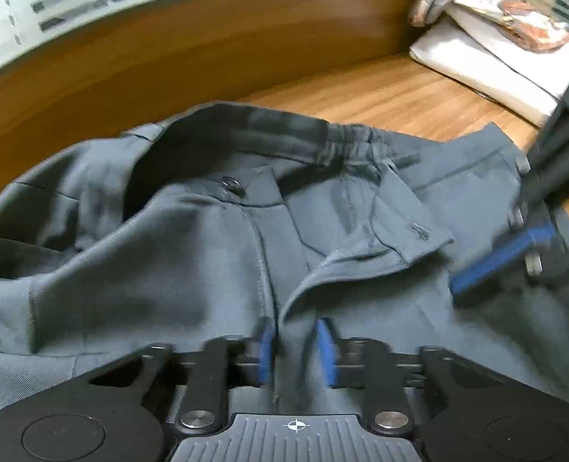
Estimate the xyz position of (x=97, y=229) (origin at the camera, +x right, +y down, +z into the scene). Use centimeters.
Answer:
(-10.1, -0.2, 15.6)

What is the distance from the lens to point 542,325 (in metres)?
0.141

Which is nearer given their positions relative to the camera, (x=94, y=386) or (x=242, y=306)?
(x=94, y=386)

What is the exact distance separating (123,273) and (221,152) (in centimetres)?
9.4

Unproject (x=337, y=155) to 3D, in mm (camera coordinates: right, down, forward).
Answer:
(35, -51, 217)

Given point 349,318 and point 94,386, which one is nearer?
point 94,386

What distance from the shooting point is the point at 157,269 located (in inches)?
5.63

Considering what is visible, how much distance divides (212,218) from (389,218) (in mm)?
100

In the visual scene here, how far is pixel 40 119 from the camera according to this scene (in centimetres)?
22.8

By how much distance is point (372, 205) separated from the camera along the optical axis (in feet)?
0.642

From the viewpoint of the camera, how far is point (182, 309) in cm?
14.4

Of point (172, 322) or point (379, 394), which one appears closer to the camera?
point (379, 394)

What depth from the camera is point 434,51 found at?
1.309 feet

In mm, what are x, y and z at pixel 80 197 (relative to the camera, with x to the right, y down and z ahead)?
(-113, -19, 155)

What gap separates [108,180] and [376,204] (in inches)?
6.07

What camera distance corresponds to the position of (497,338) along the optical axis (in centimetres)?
14.4

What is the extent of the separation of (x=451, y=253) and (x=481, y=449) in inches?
6.07

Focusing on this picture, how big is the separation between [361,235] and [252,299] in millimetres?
71

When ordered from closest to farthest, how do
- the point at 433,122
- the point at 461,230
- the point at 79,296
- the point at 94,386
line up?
the point at 94,386 < the point at 79,296 < the point at 461,230 < the point at 433,122

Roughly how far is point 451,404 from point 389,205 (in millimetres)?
146

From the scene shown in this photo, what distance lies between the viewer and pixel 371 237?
177mm

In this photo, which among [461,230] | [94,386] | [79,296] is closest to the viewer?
[94,386]

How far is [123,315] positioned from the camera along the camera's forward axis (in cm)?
13.2
